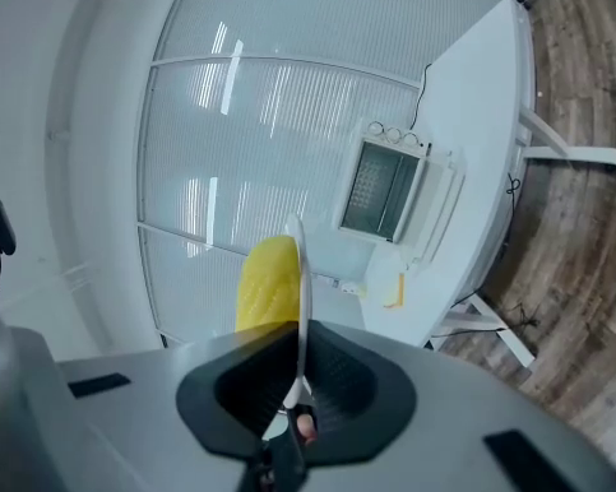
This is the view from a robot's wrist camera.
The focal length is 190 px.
Measured point to point, the surface at (299, 54) and the surface at (286, 284) are 109 cm apart.
The real-world distance between the surface at (194, 314) and the surface at (337, 167) is approximately 149 cm.
The surface at (194, 314) lies at roughly 138 cm from the camera.
The range from the camera to the surface at (299, 54) is 67 cm.
Measured from the camera, the surface at (286, 284) is 12 cm away.
Seen from the camera, of the surface at (373, 161) and the surface at (175, 171) the further one is the surface at (175, 171).
Out of the surface at (337, 167) and the surface at (333, 240), the one further from the camera is the surface at (333, 240).
